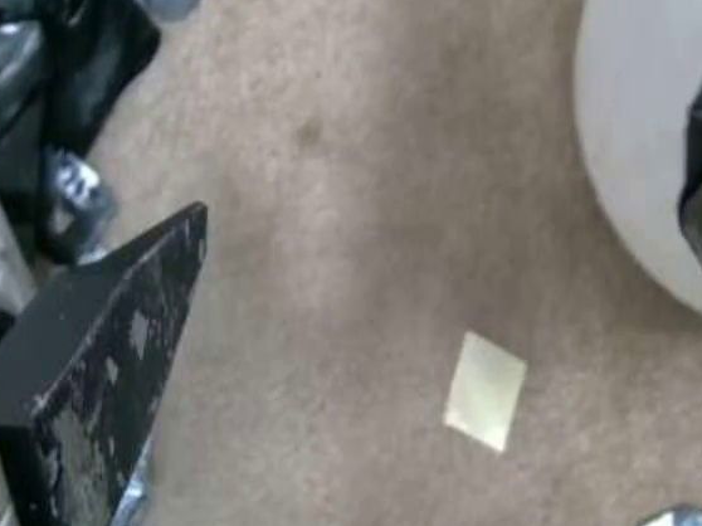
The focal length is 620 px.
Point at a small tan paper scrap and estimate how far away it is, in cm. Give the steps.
Position in the image: (486, 373)
Opposite edges: (451, 382), (517, 401)
Size in the image = √((517 − 451)² + (401 − 382)²) = 69 px
Physical size ≈ 3.7 cm
Distance = focal length × physical size / size in the image = 620 × 3.7 / 69 = 33.2 cm
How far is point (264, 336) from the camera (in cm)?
35.4
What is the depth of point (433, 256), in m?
0.359
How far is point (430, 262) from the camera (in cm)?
35.9
